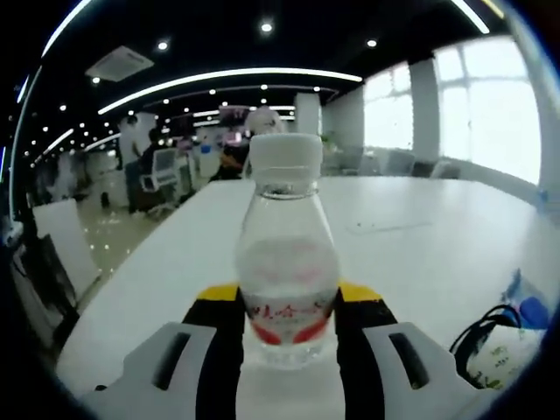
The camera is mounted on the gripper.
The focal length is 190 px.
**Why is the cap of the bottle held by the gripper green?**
The bottle's cap is not green; it is white.

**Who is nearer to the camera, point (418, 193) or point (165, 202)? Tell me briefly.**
Point (418, 193) is nearer the lens.

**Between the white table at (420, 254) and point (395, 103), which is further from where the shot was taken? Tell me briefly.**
Point (395, 103) lies farther out.

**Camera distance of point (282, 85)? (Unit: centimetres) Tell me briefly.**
Depth: 443 centimeters.

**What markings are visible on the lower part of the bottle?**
The lower part of the bottle bears red Chinese characters and red shapes beneath them.

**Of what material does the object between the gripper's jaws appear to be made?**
It appears to be made of clear plastic.

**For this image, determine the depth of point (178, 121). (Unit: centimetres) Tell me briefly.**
Somewhere near 259 centimeters.

